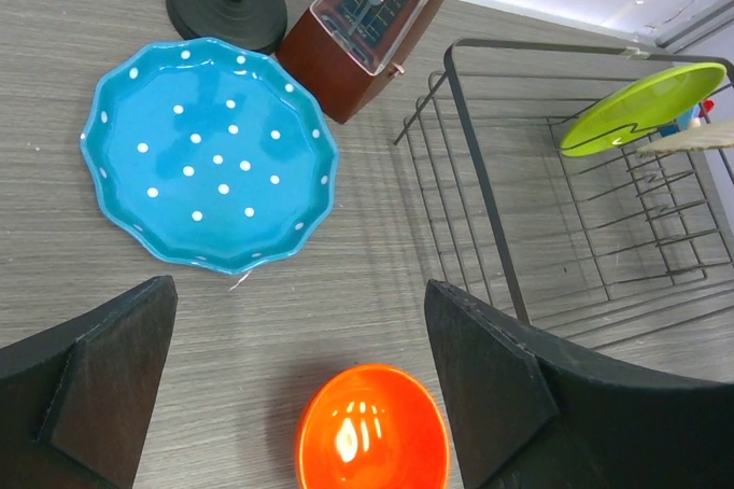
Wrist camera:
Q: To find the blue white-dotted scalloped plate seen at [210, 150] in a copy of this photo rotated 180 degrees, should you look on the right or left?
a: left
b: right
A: b: right
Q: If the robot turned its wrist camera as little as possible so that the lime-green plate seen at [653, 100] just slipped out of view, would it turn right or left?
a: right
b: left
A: b: left
